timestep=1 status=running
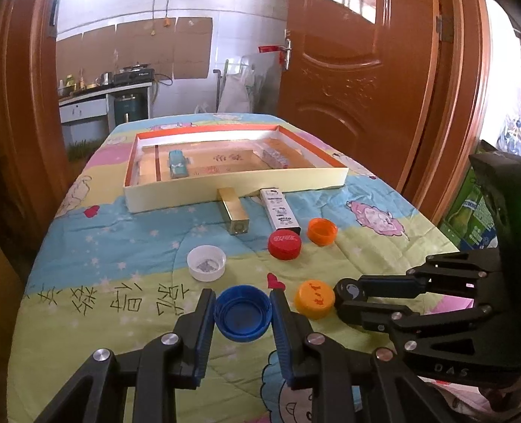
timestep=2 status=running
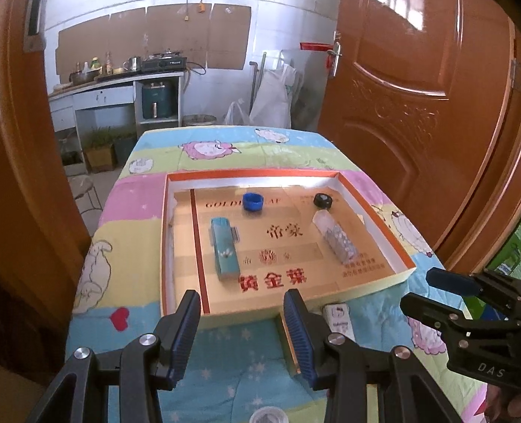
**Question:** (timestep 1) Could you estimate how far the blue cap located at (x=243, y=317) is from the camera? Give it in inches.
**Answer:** Approximately 4.4 inches.

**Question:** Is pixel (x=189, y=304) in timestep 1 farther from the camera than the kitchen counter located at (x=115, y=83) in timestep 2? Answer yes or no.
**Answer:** No.

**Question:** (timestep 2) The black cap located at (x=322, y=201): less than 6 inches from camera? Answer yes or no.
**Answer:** No.

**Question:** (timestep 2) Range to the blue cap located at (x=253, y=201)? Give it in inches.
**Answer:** Approximately 13.3 inches.

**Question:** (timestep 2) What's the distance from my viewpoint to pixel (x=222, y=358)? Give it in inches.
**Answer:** Approximately 6.5 inches.

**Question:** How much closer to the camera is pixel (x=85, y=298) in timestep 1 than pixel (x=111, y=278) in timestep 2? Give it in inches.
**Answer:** 2.9 inches.

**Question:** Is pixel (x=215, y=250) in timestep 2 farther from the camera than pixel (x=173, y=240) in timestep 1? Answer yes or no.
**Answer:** Yes.

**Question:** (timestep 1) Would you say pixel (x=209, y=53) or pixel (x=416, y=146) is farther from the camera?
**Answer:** Pixel (x=209, y=53).

